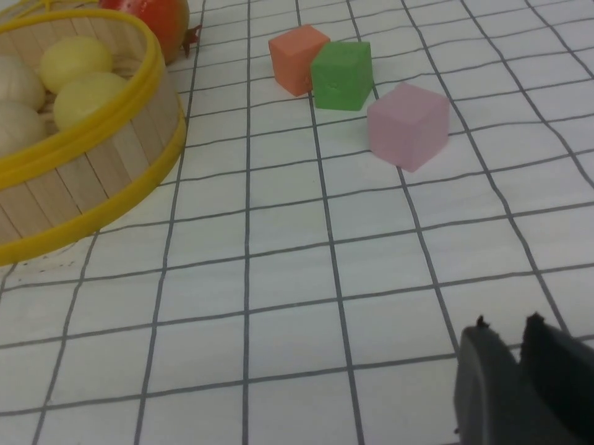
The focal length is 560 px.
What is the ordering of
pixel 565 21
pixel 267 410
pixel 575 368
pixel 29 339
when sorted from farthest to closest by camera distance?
pixel 565 21 > pixel 29 339 > pixel 267 410 > pixel 575 368

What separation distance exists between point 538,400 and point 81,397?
231 mm

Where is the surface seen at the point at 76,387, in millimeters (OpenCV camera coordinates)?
(-108, 81, 273)

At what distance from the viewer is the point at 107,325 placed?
11.72 inches

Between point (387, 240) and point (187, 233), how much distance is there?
0.396ft

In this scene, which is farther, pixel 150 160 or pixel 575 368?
pixel 150 160

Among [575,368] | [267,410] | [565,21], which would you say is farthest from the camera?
[565,21]

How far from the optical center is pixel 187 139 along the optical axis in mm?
413

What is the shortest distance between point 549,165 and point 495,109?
6.3cm

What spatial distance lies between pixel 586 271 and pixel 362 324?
109 millimetres

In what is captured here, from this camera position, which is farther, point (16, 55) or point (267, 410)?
point (16, 55)

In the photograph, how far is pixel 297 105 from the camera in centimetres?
41.8

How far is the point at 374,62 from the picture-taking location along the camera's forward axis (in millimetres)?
440

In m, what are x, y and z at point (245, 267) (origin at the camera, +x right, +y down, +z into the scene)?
(-0.029, 0.025, 0.312)

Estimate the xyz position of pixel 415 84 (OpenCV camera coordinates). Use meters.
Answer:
(0.085, -0.100, 0.410)

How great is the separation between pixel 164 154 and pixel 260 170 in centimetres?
6.7

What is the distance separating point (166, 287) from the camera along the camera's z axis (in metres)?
0.311

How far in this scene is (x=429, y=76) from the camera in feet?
1.359

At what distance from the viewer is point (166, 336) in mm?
286

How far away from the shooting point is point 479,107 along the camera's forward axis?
0.378m

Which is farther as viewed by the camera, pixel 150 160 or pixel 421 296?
pixel 150 160

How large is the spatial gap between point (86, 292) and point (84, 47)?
186mm

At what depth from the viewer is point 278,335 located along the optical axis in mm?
275
